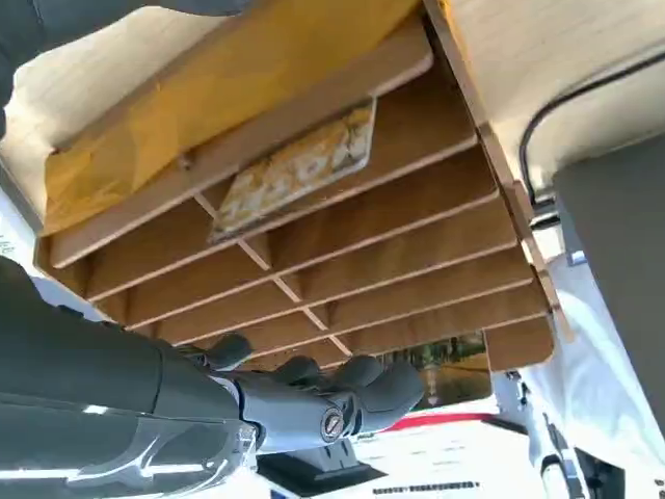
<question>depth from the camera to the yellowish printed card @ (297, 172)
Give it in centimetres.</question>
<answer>about 12.7 centimetres</answer>
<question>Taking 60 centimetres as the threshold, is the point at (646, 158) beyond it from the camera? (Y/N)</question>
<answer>N</answer>
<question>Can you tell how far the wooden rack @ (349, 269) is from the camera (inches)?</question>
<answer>about 8.1 inches</answer>
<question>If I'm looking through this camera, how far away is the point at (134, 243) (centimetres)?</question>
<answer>about 21.8 centimetres</answer>
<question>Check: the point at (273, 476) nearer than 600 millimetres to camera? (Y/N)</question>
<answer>N</answer>
